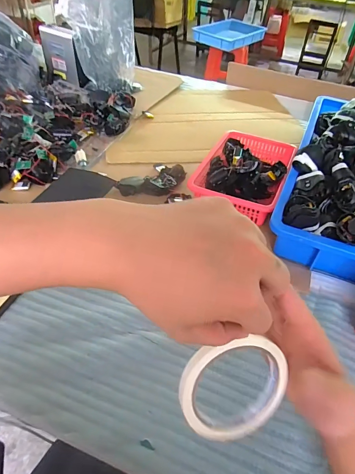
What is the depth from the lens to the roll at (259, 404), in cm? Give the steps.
Opposite edges: (178, 388), (286, 388)
Real span across the view ≈ 8.9 cm
Span in pixels = 286 − 178 = 108 px
Focal length ≈ 320 px
Depth = focal length × real span / span in pixels = 320 × 8.9 / 108 = 26.4 cm
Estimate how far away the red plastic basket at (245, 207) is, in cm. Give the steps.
Opposite edges: (193, 172), (274, 209)
Real span across the view ≈ 18.2 cm
Span in pixels = √((274 − 193)² + (209 − 172)²) = 89 px
Depth = focal length × real span / span in pixels = 320 × 18.2 / 89 = 65.4 cm
